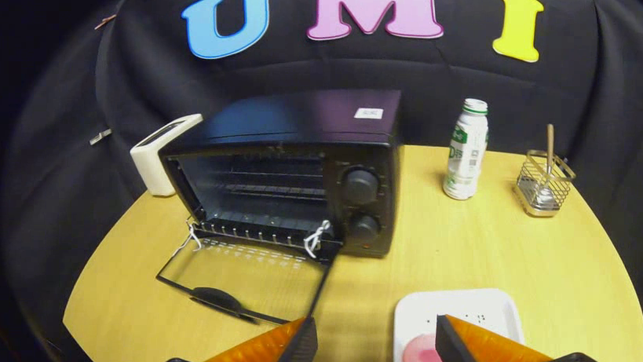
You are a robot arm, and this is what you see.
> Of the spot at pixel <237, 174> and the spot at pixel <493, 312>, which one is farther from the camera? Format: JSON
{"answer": "spot at pixel <237, 174>"}
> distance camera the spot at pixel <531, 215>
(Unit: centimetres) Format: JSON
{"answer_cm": 33.9}
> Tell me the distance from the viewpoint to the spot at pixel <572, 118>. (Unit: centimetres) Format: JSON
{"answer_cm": 53.1}
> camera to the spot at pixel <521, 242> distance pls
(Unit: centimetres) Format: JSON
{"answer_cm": 29.8}
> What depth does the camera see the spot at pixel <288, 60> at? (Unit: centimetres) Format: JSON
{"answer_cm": 65.0}
